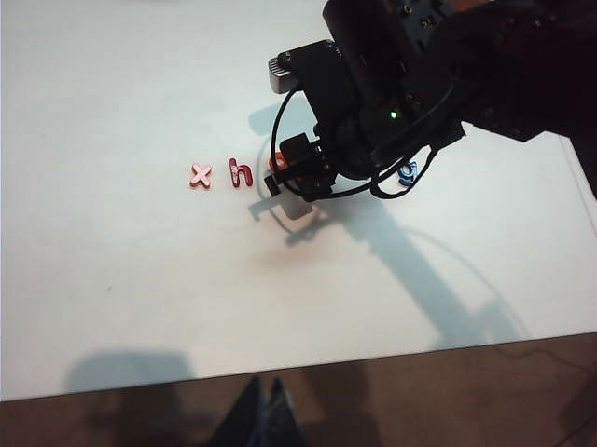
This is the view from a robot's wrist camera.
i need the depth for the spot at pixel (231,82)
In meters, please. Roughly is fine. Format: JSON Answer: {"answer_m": 0.49}
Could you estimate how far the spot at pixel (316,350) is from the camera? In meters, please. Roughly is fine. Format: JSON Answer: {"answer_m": 0.40}
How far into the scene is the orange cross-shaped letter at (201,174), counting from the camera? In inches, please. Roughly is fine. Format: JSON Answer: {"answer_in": 17}
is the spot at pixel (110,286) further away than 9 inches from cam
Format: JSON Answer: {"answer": true}
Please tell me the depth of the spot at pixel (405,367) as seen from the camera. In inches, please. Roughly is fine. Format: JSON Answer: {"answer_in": 44}
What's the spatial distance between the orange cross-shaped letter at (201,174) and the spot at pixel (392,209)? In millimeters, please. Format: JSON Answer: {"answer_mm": 214}
